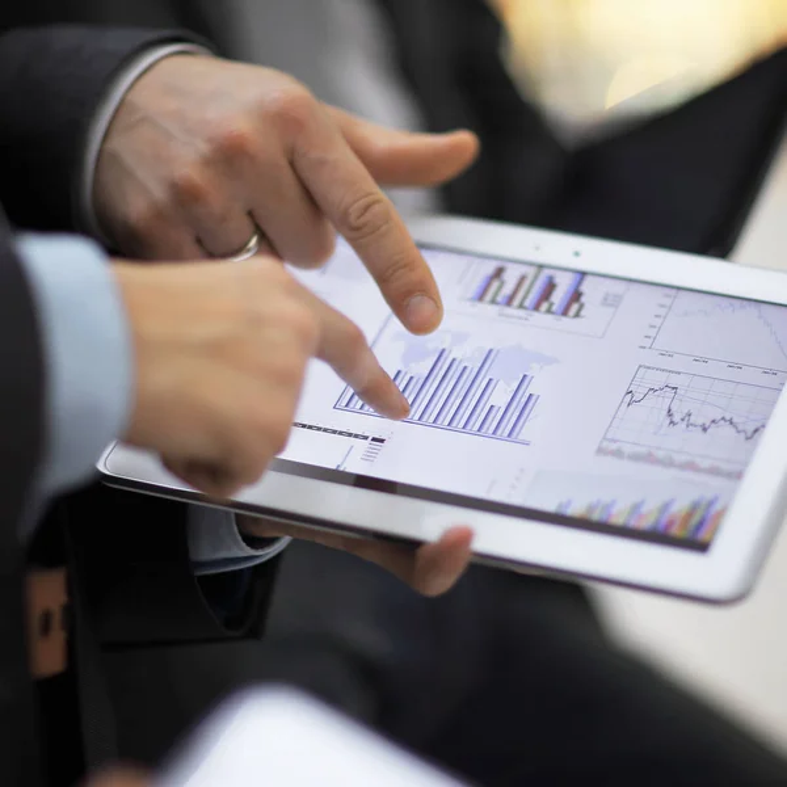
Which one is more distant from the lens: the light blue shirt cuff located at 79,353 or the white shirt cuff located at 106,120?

The white shirt cuff

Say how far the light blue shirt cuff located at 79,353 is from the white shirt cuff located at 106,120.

22.4 cm

